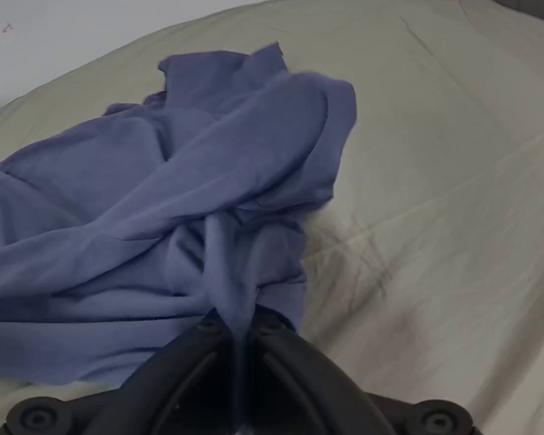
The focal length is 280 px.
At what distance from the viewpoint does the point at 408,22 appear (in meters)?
0.387

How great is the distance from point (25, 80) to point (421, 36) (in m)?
1.242

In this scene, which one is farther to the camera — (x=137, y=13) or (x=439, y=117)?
(x=137, y=13)

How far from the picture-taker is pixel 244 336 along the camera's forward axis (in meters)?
0.095

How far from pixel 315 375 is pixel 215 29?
0.647 m

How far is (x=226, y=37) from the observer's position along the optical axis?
1.474ft

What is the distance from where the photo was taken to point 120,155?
0.765ft

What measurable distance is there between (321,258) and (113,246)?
132 millimetres

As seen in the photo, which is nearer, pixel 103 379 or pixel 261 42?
pixel 103 379

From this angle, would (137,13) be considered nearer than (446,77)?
No

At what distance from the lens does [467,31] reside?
342mm

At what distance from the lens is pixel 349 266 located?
0.167 metres

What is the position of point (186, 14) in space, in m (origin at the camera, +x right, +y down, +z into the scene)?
(-0.253, -0.623, 0.676)

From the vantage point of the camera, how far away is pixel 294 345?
81mm

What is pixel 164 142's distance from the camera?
0.777 feet

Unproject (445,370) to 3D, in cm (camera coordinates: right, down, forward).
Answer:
(9.7, 8.6, 12.2)

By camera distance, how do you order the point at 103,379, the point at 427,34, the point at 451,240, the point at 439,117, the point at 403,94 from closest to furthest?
the point at 103,379
the point at 451,240
the point at 439,117
the point at 403,94
the point at 427,34

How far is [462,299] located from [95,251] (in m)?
0.232

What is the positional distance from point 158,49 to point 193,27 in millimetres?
133

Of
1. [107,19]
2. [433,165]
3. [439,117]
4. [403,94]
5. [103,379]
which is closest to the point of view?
[103,379]

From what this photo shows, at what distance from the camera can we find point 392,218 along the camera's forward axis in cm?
18.0

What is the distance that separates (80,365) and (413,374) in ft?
0.644

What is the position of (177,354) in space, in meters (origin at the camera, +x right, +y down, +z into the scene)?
(-0.027, 0.041, 0.074)
